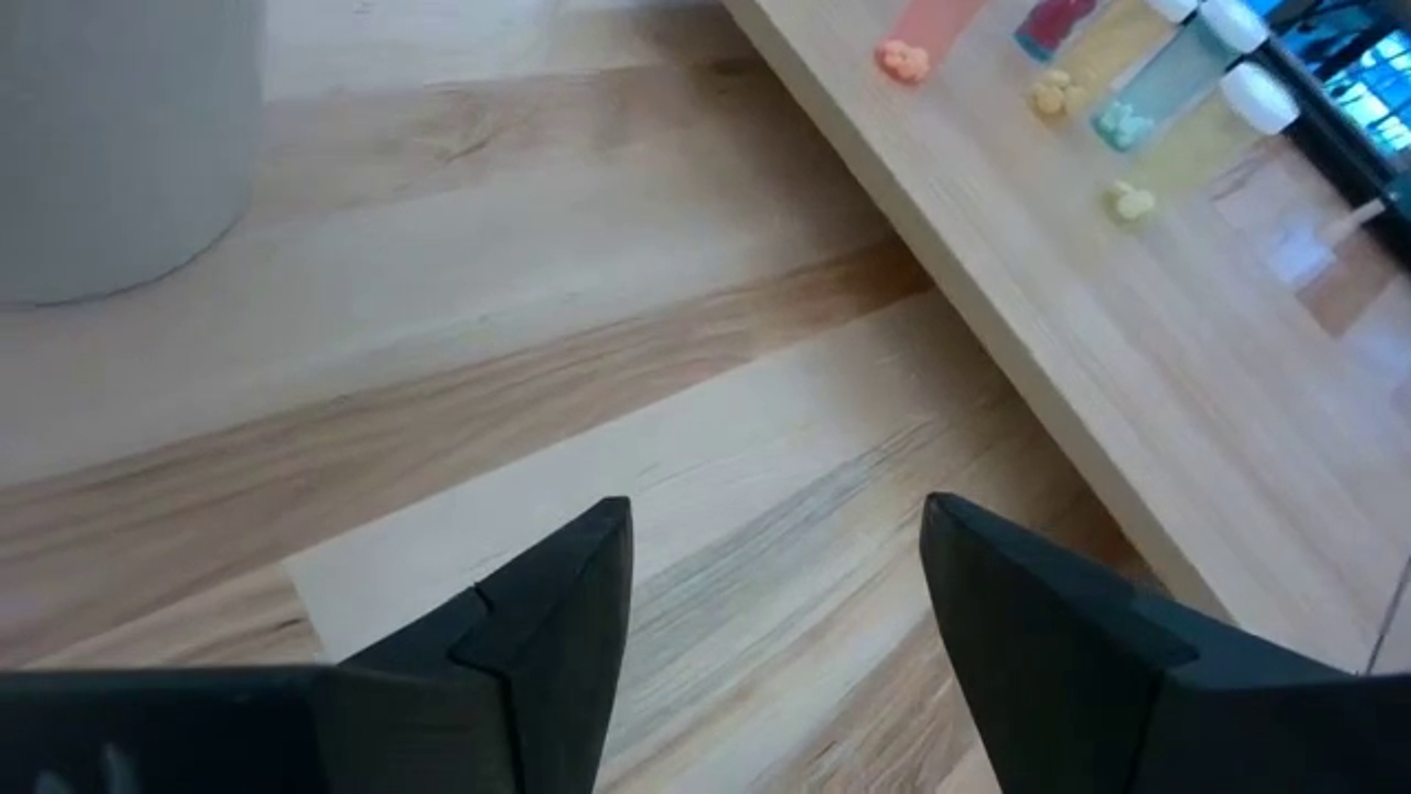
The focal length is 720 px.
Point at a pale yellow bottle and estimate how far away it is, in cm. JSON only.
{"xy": [1246, 111], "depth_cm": 23.9}
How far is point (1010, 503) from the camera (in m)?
0.253
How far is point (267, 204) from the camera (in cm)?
19.2
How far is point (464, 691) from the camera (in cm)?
5.2
